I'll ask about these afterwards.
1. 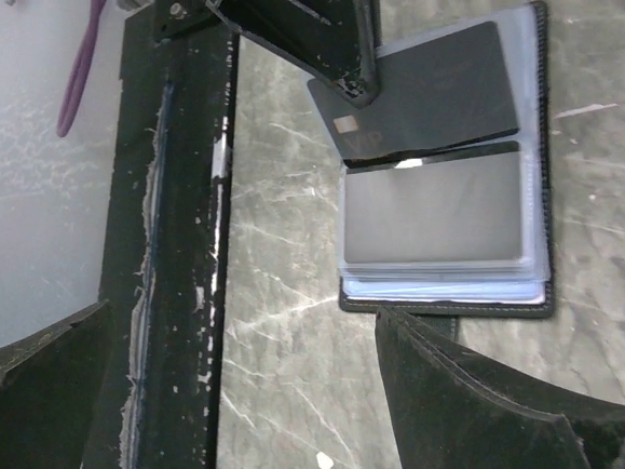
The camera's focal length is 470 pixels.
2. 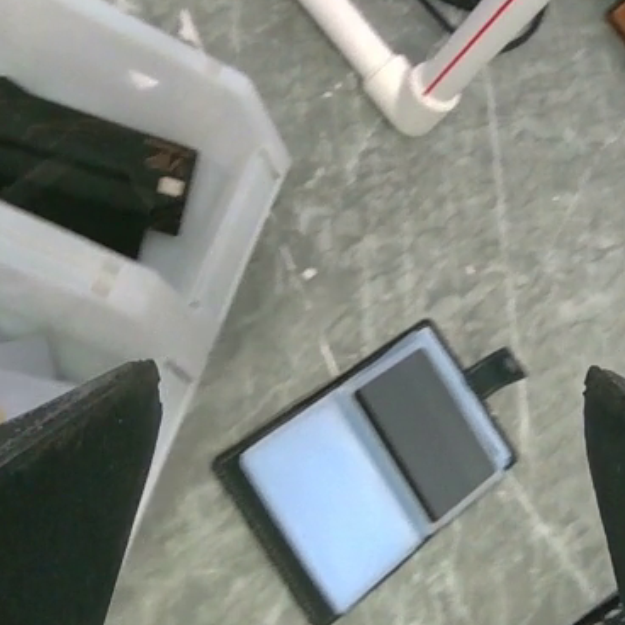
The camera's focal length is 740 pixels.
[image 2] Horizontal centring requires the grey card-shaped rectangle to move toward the left.
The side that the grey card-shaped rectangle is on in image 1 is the right.
